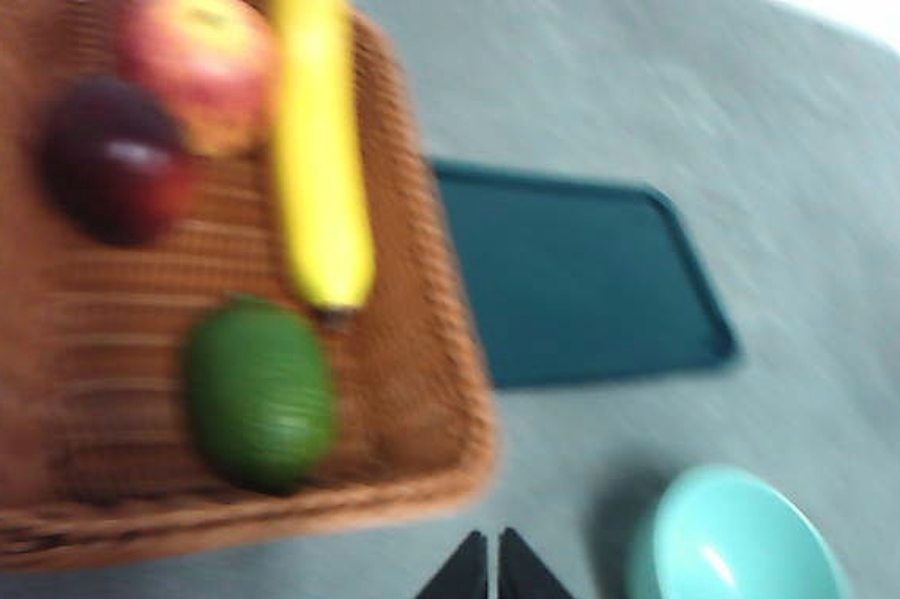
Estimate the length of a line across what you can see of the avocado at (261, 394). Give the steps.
Actual size ≈ 5.8 cm
Opposite edges: (183, 394), (336, 394)
Size in pixels = 336 − 183 = 153 px
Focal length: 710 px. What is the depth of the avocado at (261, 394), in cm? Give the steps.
Distance = focal length × actual size / size in pixels = 710 × 5.8 / 153 = 26.9 cm
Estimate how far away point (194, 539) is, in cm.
23.8
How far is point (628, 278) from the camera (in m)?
0.504
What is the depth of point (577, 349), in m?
0.447
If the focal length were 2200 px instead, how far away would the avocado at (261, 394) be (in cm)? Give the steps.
Distance = focal length × actual size / size in pixels = 2200 × 5.8 / 153 = 83.4 cm
